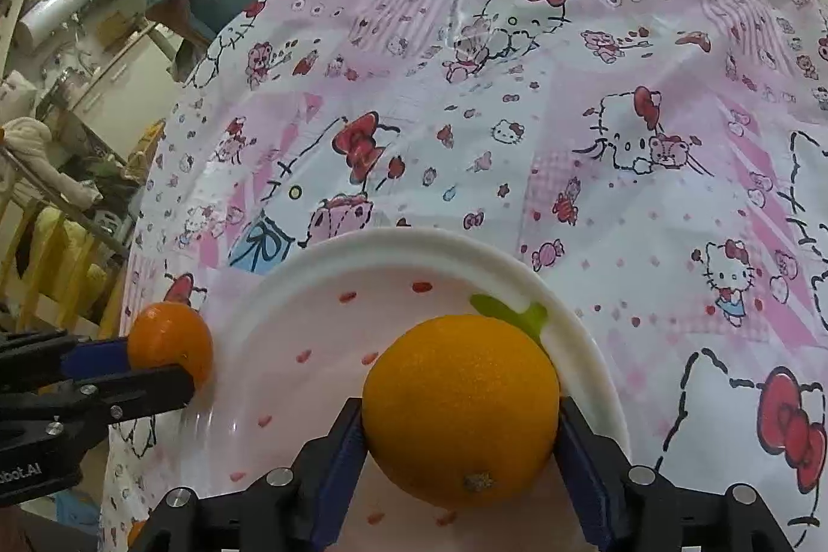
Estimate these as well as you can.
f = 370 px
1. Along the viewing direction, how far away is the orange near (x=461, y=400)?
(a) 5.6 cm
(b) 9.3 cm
b
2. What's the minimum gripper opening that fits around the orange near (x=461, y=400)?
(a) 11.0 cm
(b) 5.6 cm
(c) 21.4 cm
b
